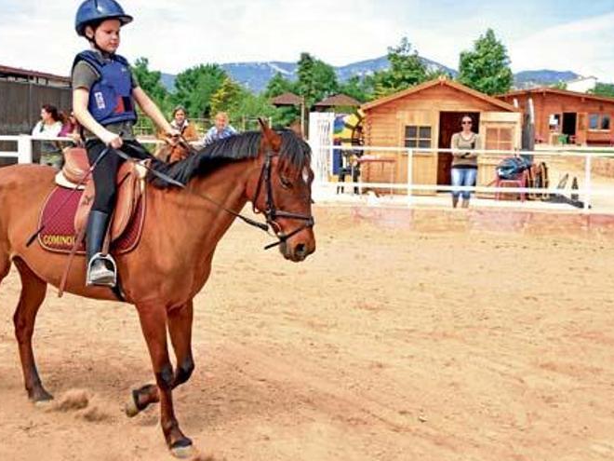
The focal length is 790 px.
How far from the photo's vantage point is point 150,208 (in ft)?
14.4

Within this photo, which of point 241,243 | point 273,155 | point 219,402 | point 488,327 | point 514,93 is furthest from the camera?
point 514,93

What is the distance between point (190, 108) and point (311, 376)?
60.9m

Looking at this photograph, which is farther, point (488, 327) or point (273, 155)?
point (488, 327)

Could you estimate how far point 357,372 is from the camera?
5.63 meters

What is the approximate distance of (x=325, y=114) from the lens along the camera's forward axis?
17272 millimetres

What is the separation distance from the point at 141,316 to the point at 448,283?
5078 millimetres

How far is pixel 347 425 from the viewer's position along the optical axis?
15.2 ft

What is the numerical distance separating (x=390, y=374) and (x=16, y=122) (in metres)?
21.0

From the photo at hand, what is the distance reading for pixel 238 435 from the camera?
4.46 m

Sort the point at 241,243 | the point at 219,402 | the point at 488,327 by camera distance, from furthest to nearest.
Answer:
1. the point at 241,243
2. the point at 488,327
3. the point at 219,402

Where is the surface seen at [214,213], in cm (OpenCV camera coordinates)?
(-50, -9, 428)

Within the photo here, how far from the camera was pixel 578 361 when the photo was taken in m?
5.95

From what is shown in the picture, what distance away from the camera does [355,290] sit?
27.3 ft

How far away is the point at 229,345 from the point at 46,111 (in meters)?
8.35

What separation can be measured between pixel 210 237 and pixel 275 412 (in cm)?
125

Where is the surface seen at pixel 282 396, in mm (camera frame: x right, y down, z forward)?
(-161, 1077, 5116)

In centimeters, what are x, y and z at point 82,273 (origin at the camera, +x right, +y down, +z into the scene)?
(-130, 25, 453)

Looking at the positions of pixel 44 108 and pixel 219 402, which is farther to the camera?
pixel 44 108

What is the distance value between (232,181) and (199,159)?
223mm

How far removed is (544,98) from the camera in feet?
174

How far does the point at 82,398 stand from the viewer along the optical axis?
488cm

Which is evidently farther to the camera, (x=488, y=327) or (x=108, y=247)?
(x=488, y=327)
